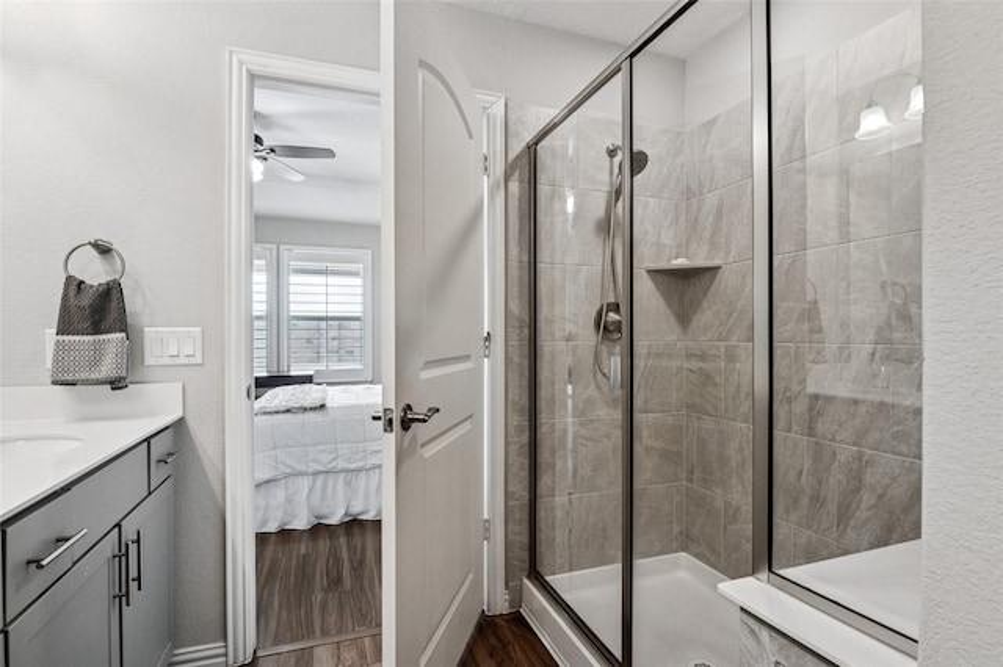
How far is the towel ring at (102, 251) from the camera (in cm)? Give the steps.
Edge pixels: (63, 259), (126, 264)
Real span ≈ 20.1 cm
Span in pixels = √((126 - 63)² + (264 - 259)²) = 63 px
Focal length ≈ 510 px
Depth = focal length × real span / span in pixels = 510 × 20.1 / 63 = 162.7 cm
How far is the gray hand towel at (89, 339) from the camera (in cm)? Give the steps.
Edge pixels: (74, 275), (74, 385)
Real span ≈ 33.6 cm
Span in pixels = 385 - 275 = 110 px
Depth = focal length × real span / span in pixels = 510 × 33.6 / 110 = 155.8 cm
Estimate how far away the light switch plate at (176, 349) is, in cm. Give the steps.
Edge pixels: (142, 346), (203, 346)
Real span ≈ 20.3 cm
Span in pixels = 203 - 142 = 61 px
Depth = focal length × real span / span in pixels = 510 × 20.3 / 61 = 169.7 cm
